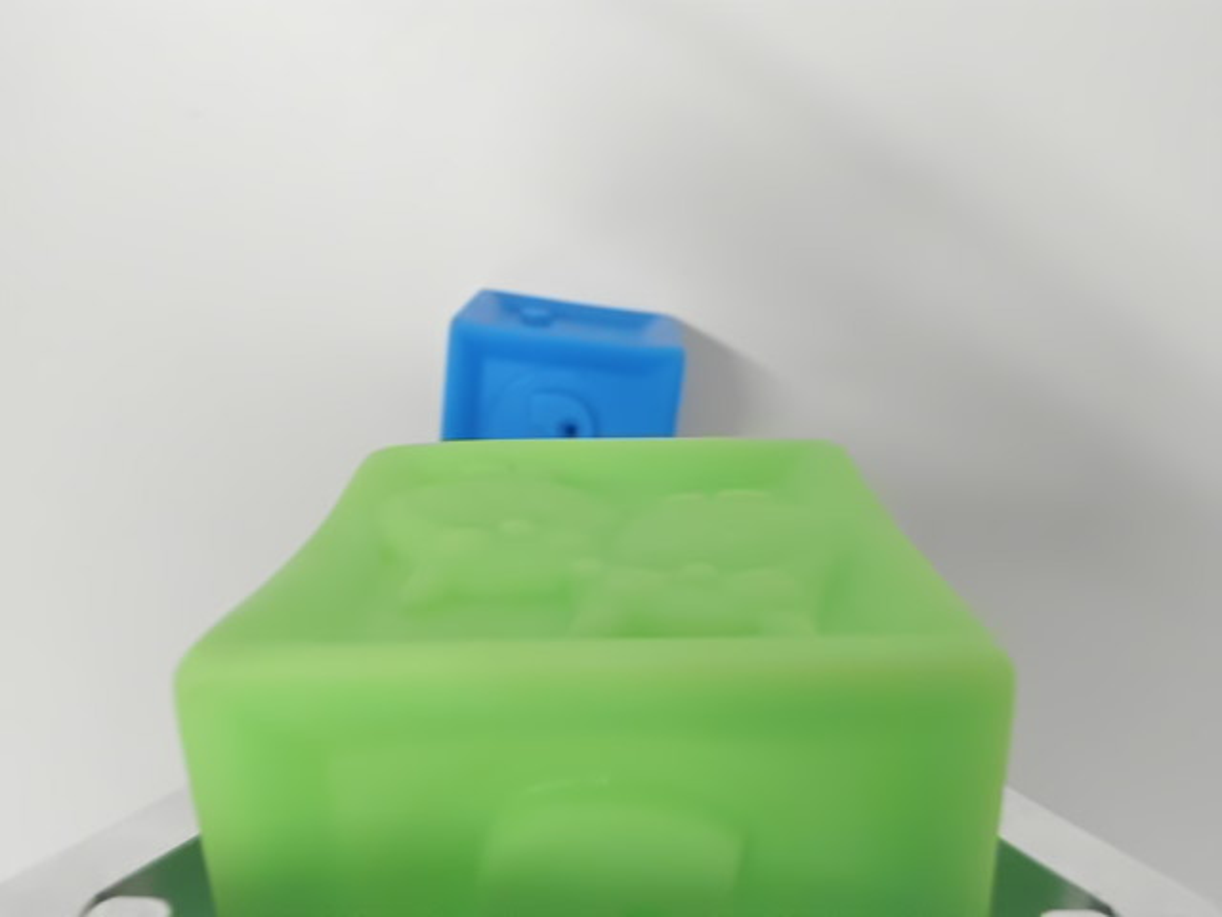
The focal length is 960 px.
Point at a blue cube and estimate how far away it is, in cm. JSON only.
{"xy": [560, 367], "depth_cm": 22.0}
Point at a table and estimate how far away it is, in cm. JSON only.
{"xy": [210, 249], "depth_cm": 26.2}
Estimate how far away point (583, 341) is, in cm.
22.0
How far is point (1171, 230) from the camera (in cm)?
25.9
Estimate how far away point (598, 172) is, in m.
0.26
